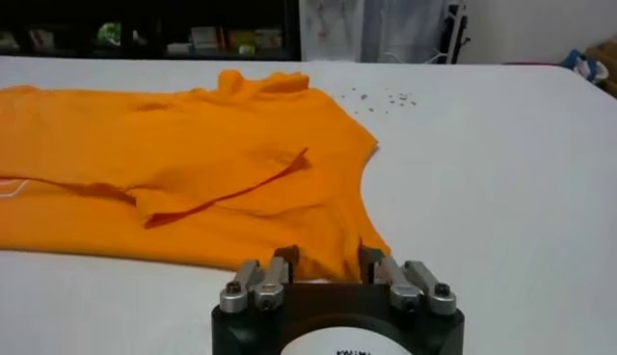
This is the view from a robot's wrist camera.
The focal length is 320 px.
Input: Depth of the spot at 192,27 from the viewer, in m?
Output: About 1.810 m.
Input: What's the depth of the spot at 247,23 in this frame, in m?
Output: About 1.781 m.
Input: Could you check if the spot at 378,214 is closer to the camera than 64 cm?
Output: yes
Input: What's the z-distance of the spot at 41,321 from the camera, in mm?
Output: The depth is 203 mm.
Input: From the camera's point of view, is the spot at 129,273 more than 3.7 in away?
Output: yes
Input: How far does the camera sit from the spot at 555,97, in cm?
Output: Approximately 43.4 cm.
